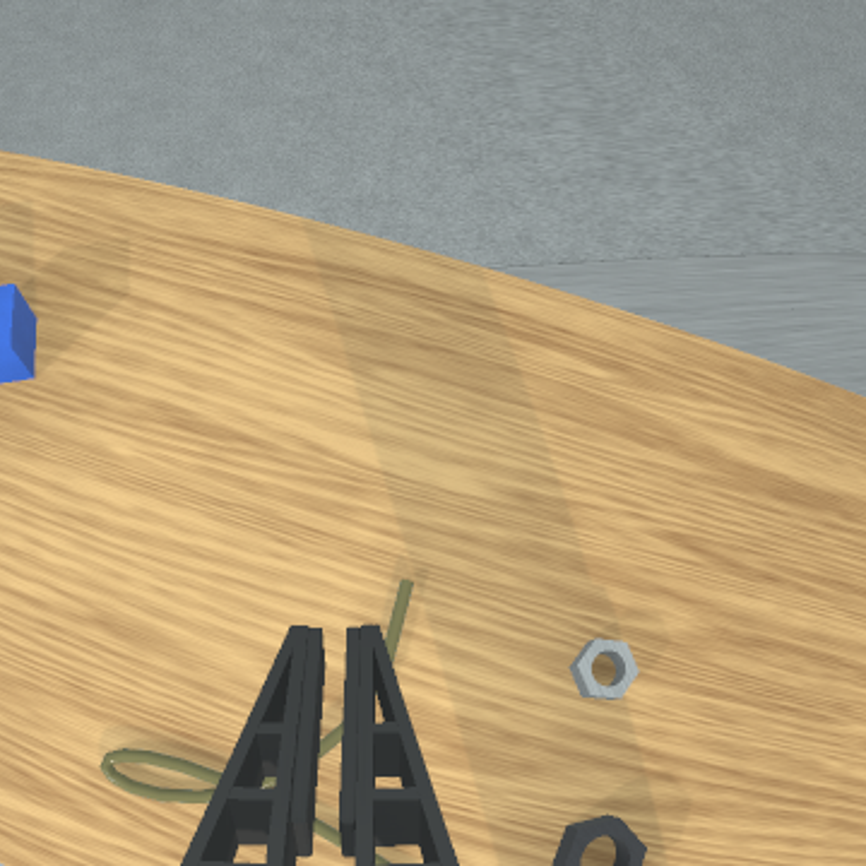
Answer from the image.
Should you shift left or right to be lined up with the point at column 828, row 316?
right

Compute the lateral displacement of the nut located at column 619, row 660 from the center of the fingertips. [centimeters] Digits only. Count right as positive.
9.0

Q: Based on the wrist camera image, which vertical direction must the end effector shift to point directly at the nut located at column 619, row 660?
down

Should the end effector go left or right so it's aligned with the nut located at column 600, row 826?
right

Need to align with the point at column 775, row 797: what's my horizontal and vertical correction, in centimeters? Digits only. Use signs: + is right and down.
15.2, 13.7

Along the approach direction, how far must the gripper still advance to reach the nut located at column 600, row 826, in centimeters? Digits only.
5.0

